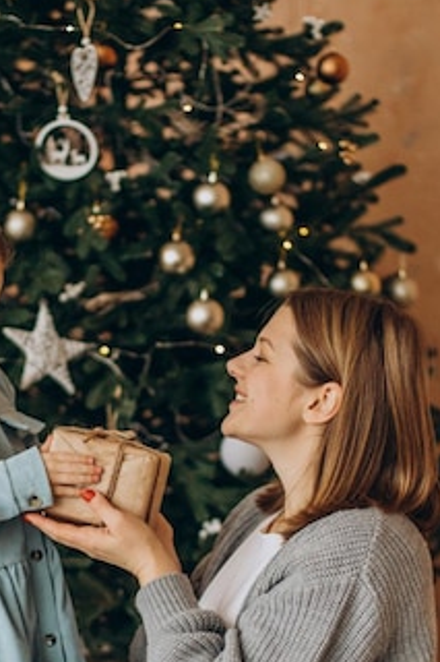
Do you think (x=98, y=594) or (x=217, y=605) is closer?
(x=217, y=605)

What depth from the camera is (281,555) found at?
2006 mm

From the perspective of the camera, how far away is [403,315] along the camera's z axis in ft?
6.89

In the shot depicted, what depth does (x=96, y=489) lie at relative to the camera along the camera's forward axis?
2.17 meters

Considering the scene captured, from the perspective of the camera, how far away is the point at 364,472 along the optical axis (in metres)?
2.04

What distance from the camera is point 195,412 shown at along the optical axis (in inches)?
131

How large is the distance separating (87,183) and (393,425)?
1.27 metres

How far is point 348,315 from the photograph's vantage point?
6.87 ft

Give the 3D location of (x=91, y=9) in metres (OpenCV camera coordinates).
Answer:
(-0.26, -0.66, 3.14)

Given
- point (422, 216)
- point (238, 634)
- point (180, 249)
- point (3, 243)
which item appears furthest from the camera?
point (422, 216)

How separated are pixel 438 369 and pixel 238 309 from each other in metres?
1.28

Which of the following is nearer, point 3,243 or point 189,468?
point 3,243

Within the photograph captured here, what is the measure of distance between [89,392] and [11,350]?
0.18m

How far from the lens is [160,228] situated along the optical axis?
10.5ft

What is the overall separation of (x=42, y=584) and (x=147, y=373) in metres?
0.94

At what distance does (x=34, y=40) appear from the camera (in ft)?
10.7

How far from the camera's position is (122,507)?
7.10 feet

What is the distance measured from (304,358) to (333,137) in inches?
54.0

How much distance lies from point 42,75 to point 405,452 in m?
1.56

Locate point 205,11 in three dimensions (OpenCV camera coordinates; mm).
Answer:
(-30, -653, 3147)

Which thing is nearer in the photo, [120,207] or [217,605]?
[217,605]

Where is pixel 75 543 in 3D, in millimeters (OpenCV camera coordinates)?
(-207, 302, 2149)

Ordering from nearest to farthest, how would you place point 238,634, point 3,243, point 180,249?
1. point 238,634
2. point 3,243
3. point 180,249
